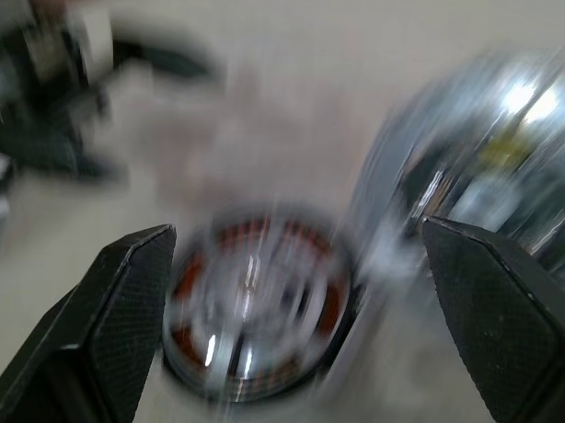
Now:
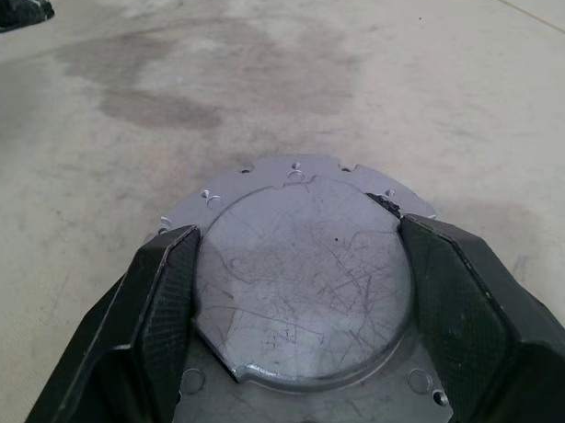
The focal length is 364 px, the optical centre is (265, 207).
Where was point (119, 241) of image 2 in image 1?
hidden
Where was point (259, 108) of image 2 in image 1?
[277, 140]
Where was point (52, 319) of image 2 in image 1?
hidden
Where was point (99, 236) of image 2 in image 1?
hidden
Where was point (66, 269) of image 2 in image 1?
hidden
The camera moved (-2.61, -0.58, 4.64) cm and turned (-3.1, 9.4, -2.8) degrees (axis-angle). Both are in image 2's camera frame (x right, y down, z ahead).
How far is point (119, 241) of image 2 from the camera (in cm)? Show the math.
Same point in image 1: hidden, so can't triangulate
Depth ≈ 14.7 cm
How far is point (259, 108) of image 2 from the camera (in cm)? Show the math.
Same point in image 1: (277, 140)
Lens distortion: small
Corrected for the turn = (277, 140) rotated by (3.1, -9.4, 2.8) degrees = (221, 118)
Parallax in x = 221 − 259 = -38 px
Pixels from centre = 221 − 265 = -44 px
Depth = (focal length × move right − pixels from centre × move ahead) ÷ parallax = (364 × (-2.61) − (-44) × 4.64) ÷ (-38) = (-950.04 − (-204.16)) ÷ (-38) = -745.88 ÷ (-38) = 19.6 cm
